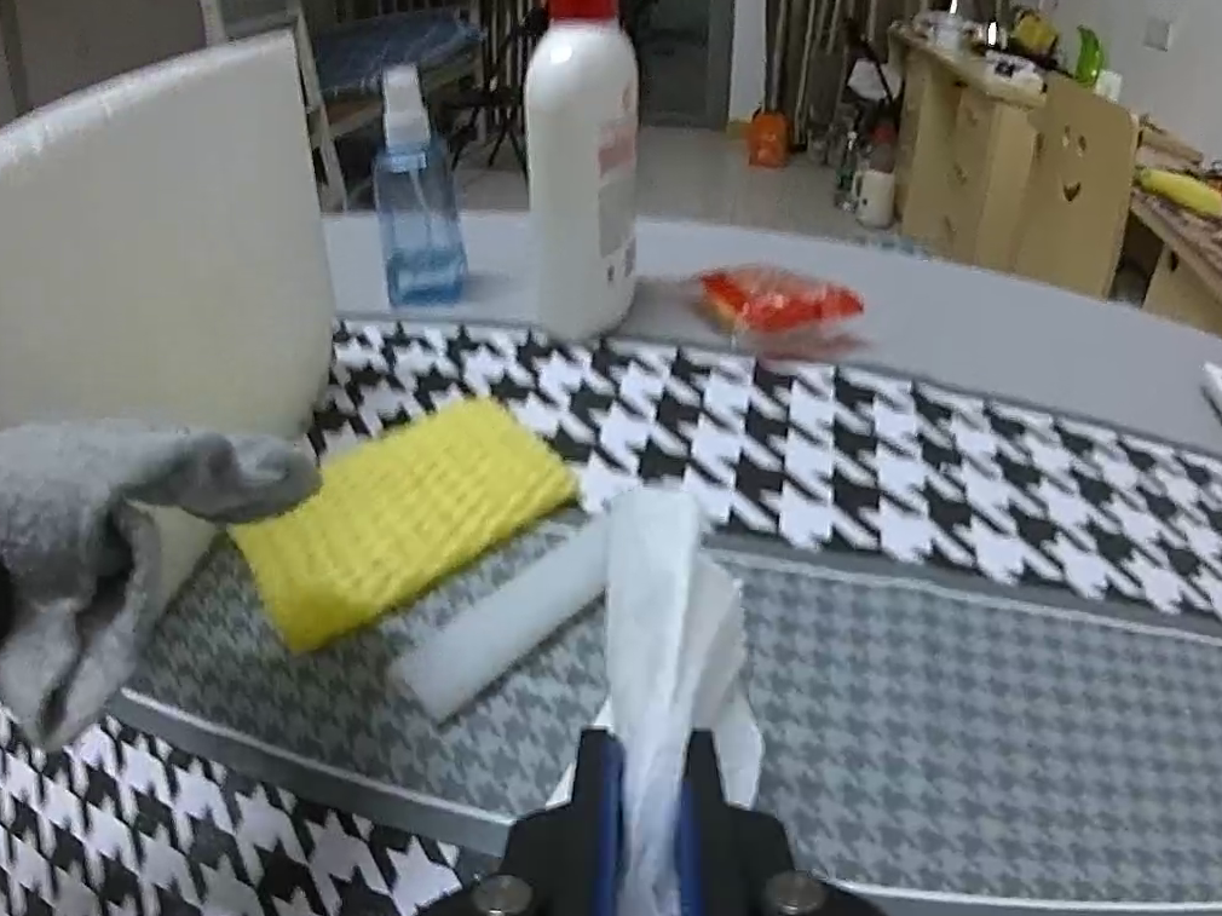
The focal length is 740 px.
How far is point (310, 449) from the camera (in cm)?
28.1
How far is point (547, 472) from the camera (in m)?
0.251
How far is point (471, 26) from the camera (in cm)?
279.1
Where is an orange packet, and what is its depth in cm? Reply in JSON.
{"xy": [779, 301], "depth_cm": 31.8}
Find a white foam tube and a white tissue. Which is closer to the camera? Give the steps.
White foam tube: pixel (511, 632), depth ≈ 20.5 cm
White tissue: pixel (662, 609), depth ≈ 11.5 cm
Depths: 11.5 < 20.5
Answer: white tissue
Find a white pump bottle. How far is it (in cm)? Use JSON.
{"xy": [580, 137], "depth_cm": 26.3}
